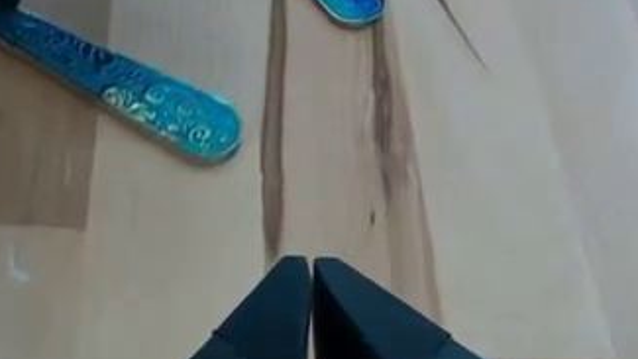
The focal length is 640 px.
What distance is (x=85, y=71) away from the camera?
0.166 m

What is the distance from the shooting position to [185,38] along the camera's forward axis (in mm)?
185

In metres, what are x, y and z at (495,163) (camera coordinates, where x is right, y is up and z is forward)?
(0.050, 0.005, 0.190)

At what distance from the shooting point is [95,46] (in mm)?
172

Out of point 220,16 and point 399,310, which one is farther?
point 220,16

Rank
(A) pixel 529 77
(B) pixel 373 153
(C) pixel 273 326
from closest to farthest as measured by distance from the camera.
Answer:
1. (C) pixel 273 326
2. (B) pixel 373 153
3. (A) pixel 529 77

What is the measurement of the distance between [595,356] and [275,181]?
0.091 meters

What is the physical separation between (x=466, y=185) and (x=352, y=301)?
0.341ft

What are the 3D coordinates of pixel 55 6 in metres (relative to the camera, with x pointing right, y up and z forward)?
(-0.078, 0.051, 0.179)

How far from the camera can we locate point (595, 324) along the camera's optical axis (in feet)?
0.561

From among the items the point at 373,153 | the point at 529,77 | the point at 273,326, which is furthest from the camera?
the point at 529,77

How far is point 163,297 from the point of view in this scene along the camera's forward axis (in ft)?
0.477

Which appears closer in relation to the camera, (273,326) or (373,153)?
(273,326)

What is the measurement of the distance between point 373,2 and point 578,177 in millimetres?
82

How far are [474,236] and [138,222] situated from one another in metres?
0.088

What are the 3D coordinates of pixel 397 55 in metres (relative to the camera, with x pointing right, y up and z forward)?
(0.024, 0.039, 0.203)

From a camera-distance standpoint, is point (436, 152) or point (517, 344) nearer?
point (517, 344)

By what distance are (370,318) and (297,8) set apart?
14.1cm

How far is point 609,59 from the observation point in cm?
22.5

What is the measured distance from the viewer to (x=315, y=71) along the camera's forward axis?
7.54 inches

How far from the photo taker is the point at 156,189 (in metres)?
0.158

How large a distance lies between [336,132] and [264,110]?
0.021 metres

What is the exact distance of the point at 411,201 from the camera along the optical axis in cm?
17.7
